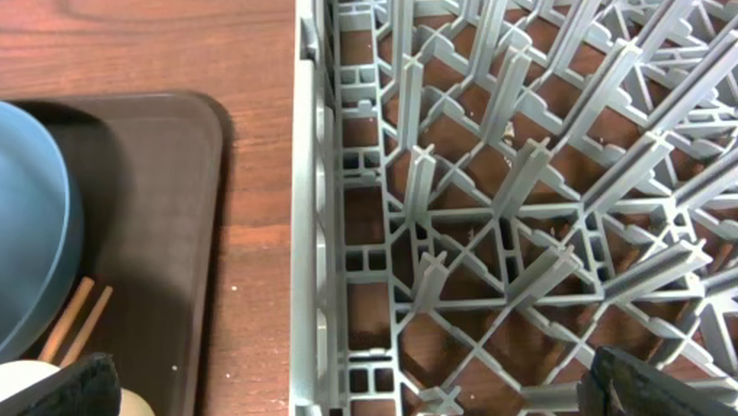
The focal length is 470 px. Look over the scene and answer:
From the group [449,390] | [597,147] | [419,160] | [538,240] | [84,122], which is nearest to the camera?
[419,160]

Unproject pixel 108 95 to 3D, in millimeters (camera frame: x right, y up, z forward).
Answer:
(-195, 84, 341)

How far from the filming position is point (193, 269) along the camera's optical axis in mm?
293

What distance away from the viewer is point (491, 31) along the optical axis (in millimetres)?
291

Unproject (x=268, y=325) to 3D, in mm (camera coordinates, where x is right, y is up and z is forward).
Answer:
(-61, -71, 281)

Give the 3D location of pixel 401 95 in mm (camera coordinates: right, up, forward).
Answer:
(17, 61, 258)

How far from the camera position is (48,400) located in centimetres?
6.9

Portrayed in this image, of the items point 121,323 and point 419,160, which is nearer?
point 419,160

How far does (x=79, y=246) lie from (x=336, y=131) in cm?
17.3

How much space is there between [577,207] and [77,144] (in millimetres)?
344

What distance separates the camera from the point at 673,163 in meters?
0.30

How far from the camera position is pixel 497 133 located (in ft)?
0.98

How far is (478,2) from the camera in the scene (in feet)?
1.12

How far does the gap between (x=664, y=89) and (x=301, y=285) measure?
0.944 ft

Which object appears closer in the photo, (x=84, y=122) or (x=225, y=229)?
(x=225, y=229)

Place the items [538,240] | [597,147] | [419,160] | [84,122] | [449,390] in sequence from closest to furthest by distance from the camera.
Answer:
1. [419,160]
2. [449,390]
3. [538,240]
4. [597,147]
5. [84,122]

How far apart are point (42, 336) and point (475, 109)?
31.5cm

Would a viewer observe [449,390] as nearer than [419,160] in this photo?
No

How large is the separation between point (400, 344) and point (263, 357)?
8.1 centimetres

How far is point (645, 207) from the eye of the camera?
28.7cm

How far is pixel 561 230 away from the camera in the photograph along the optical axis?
288 millimetres

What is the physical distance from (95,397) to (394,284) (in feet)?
0.66

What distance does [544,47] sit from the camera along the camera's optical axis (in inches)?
13.65
